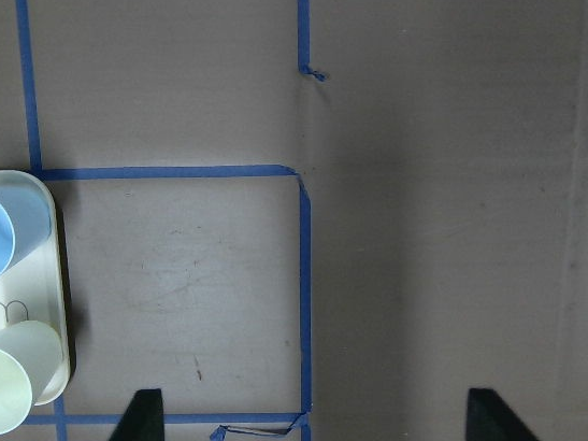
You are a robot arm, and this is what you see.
the point at 27,100 depth estimate (inches) ... 17.0
measured distance the point at 159,17 to the point at 579,302 (inches) ... 18.0
the point at 99,40 depth (from camera) (inches) ... 16.7
measured depth of the point at 579,302 (inches) ... 18.5
